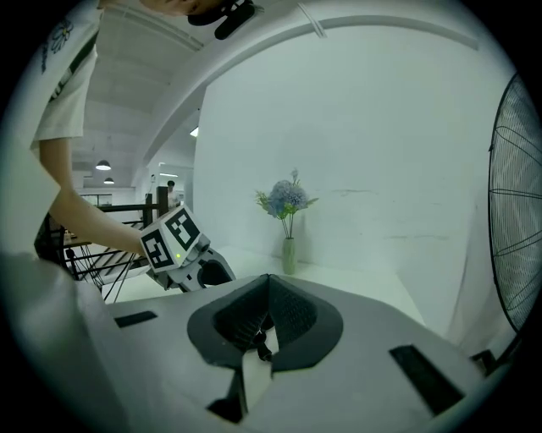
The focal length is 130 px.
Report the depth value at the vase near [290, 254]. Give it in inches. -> It's roughly 16.1 inches from the lens.
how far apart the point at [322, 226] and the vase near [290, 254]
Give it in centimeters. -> roughly 16.1 centimeters
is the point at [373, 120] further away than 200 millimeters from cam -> Yes.
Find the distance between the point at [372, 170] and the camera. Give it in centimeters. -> 35.2 centimeters.
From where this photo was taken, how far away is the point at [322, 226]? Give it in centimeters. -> 45.3 centimeters.
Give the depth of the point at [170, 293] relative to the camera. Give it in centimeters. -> Roughly 27.2 centimeters from the viewpoint.
